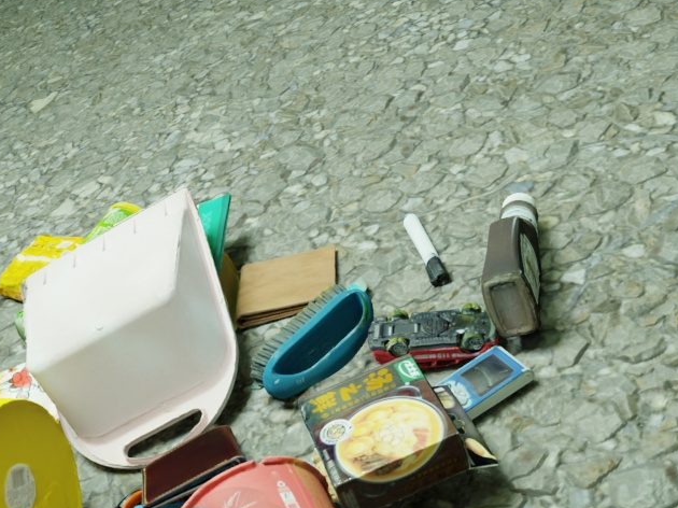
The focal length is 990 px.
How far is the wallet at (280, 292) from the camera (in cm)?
109.2
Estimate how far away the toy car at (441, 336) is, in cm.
91.4
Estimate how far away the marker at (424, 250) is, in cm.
105.1
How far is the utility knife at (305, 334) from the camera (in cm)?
101.5
